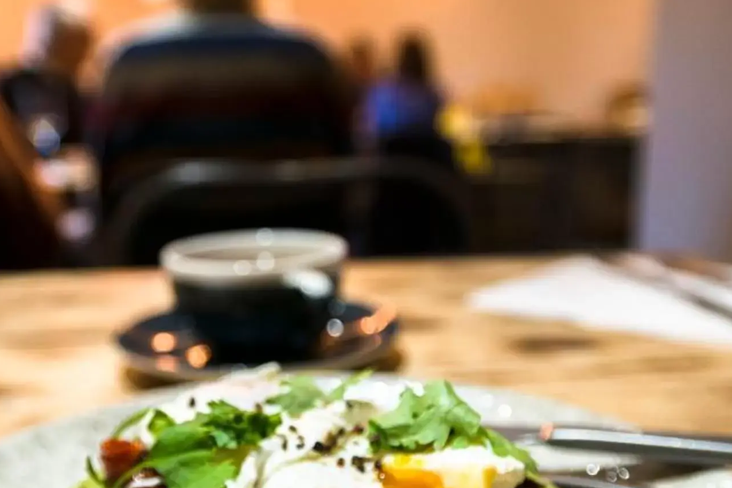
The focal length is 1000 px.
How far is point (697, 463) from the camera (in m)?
0.31
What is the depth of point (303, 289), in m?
0.44
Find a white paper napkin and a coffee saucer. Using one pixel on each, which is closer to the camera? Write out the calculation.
White paper napkin: pixel (669, 308), depth ~ 53.7 cm
Coffee saucer: pixel (196, 359), depth ~ 44.7 cm
Compare the depths: 44.7 < 53.7
Closer to the camera: coffee saucer
